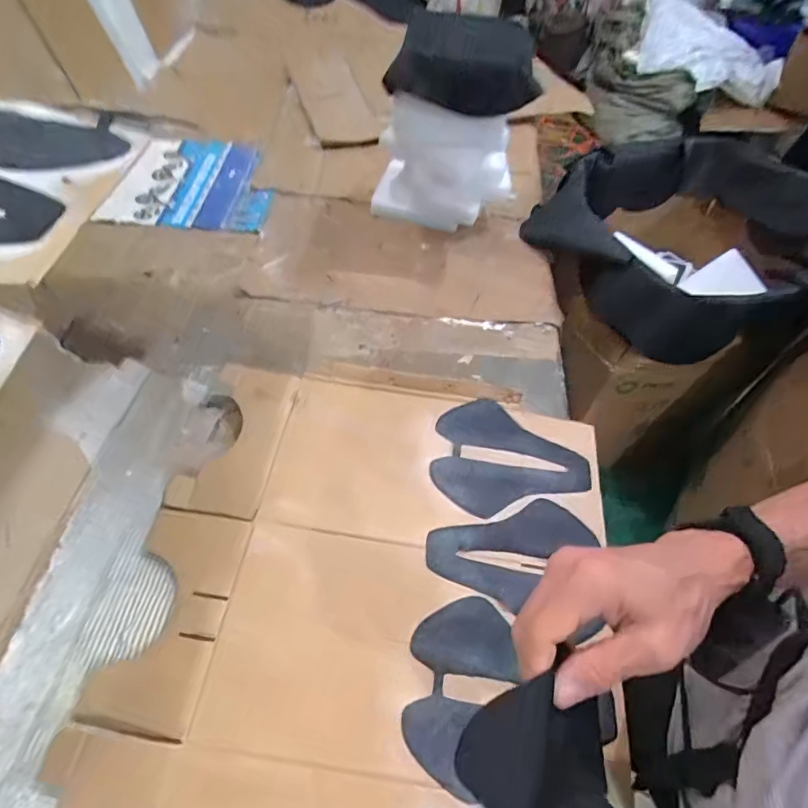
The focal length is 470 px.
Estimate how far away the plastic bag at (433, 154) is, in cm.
102.8
